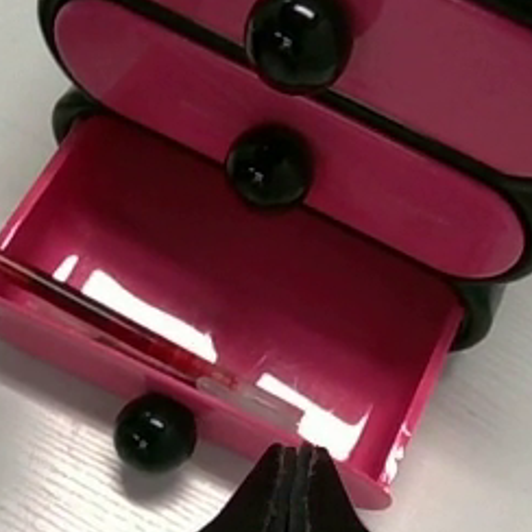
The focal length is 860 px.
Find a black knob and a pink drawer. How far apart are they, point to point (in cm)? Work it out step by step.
Black knob: pixel (297, 27), depth ≈ 23.0 cm
Pink drawer: pixel (452, 70), depth ≈ 24.2 cm
Gap in the image plane ≈ 4.4 cm
Depth gap = 24.2 − 23.0 = 1.2 cm
Straight-line distance = √(gap in the image plane² + depth gap²) = √(4.4² + 1.2²) = 4.6 cm
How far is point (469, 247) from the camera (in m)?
0.299
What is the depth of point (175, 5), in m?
0.263
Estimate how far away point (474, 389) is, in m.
0.379
